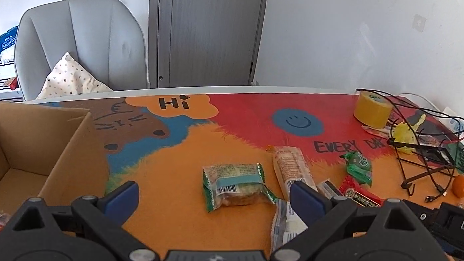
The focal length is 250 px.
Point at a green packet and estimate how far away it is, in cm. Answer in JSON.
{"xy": [228, 185], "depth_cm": 24.4}
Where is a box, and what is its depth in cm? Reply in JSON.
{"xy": [12, 152], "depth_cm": 21.6}
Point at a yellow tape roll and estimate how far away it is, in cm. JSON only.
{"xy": [372, 110], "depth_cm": 40.7}
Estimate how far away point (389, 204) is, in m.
0.08
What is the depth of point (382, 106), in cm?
39.5
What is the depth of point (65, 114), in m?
0.20
